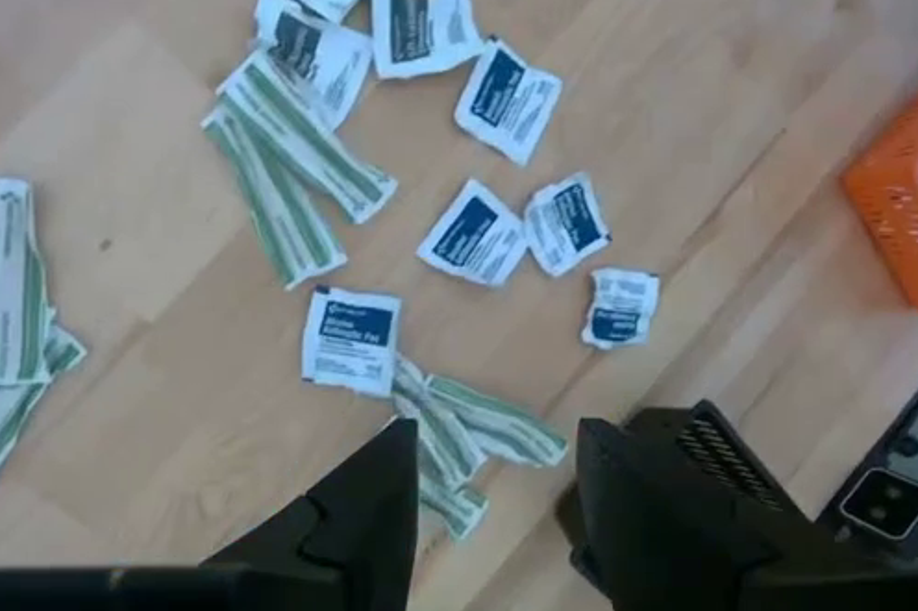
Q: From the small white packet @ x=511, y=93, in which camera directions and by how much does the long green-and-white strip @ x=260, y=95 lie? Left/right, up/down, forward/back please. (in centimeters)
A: 11.8 left; 1.7 down; 4.0 back
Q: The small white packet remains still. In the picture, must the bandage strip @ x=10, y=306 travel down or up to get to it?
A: up
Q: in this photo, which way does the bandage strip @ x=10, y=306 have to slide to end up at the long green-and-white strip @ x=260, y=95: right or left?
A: right
